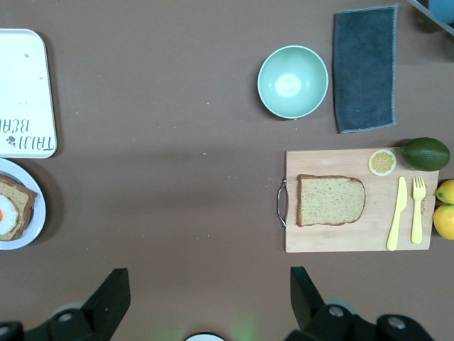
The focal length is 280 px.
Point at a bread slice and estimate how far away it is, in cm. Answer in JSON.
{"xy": [330, 200], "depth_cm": 61.1}
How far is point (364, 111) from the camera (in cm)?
57.6
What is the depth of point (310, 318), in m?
0.112
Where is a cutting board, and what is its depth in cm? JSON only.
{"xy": [381, 206], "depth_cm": 61.1}
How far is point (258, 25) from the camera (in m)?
0.549
